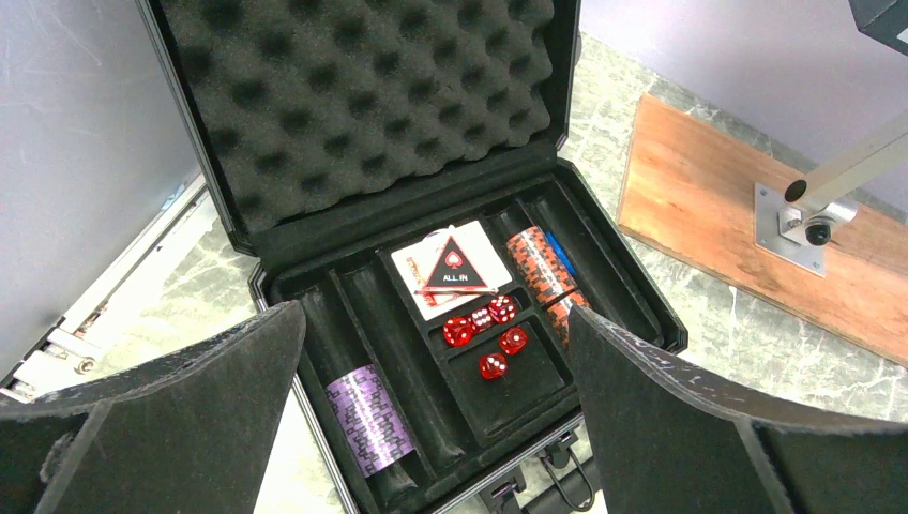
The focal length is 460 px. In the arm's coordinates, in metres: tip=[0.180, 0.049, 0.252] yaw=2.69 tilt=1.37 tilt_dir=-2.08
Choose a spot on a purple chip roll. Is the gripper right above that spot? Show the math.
Purple chip roll: pixel (369, 422)
Where the gripper would land: (362, 410)
Offset right in the picture ≈ 0.006 m
Offset up in the picture ≈ -0.007 m
Picture right, in the arm's axes = (cos(yaw), sin(yaw)) = (cos(2.69), sin(2.69)) = (-0.900, 0.436)
Picture up, in the arm's axes = (-sin(yaw), cos(yaw)) = (-0.436, -0.900)
Move = offset right × picture right + offset up × picture up = 0.006 × (-0.900, 0.436) + (-0.007) × (-0.436, -0.900) = (-0.002, 0.009) m
Target = tip + move = (0.180, 0.049) + (-0.002, 0.009) = (0.178, 0.058) m
Distance to move = √((-0.002)² + 0.009²) = 0.009 m
Lined up (within 0.02 m)? 0.009 < 0.02, so yes
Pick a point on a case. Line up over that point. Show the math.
Case: pixel (376, 109)
Where the gripper would land: (362, 410)
Offset right in the picture ≈ -0.018 m (as if seen from straight overhead; perspective puts the point's pixel right of the landing spot)
Offset up in the picture ≈ 0.210 m
Picture right, in the arm's axes = (cos(yaw), sin(yaw)) = (cos(2.69), sin(2.69)) = (-0.900, 0.436)
Picture up, in the arm's axes = (-sin(yaw), cos(yaw)) = (-0.436, -0.900)
Move = offset right × picture right + offset up × picture up = -0.018 × (-0.900, 0.436) + 0.210 × (-0.436, -0.900) = (-0.075, -0.197) m
Target = tip + move = (0.180, 0.049) + (-0.075, -0.197) = (0.105, -0.148) m
Distance to move = √((-0.075)² + (-0.197)²) = 0.211 m
Lined up already (within 0.02 m)? 0.211 ≥ 0.02, so no
